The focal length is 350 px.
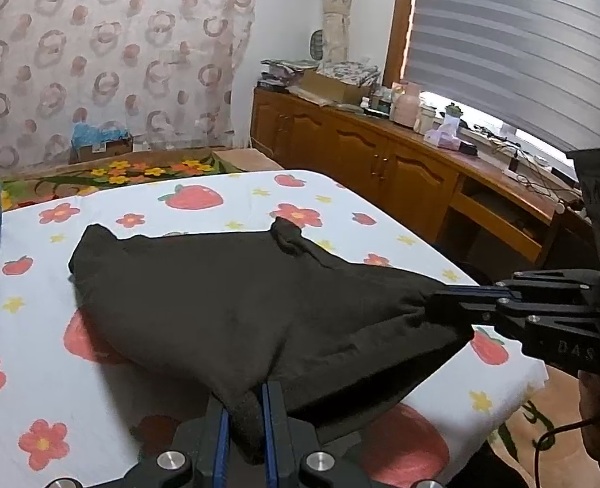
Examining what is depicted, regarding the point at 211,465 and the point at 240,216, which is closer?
the point at 211,465

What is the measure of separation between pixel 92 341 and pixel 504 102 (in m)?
1.92

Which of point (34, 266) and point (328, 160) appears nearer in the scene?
point (34, 266)

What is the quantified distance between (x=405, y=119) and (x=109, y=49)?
160.8 cm

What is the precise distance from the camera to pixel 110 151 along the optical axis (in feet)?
5.36

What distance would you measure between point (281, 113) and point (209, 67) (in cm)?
51.8

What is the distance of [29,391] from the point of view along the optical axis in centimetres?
16.7

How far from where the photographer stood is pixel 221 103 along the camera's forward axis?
208.4 centimetres

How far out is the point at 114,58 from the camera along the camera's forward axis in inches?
62.41

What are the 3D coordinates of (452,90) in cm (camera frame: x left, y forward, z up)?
(-83.9, 169.1, 85.8)

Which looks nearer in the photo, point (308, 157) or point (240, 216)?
point (240, 216)

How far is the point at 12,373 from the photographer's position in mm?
173

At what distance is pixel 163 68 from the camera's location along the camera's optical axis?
1779mm

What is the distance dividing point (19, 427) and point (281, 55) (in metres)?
2.44

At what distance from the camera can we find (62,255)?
296 mm

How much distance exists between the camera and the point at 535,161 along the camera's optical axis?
1.35 meters

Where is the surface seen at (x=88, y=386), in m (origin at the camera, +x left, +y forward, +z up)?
(0.134, 0.185, -0.087)

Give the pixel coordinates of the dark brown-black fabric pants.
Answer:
(256, 301)
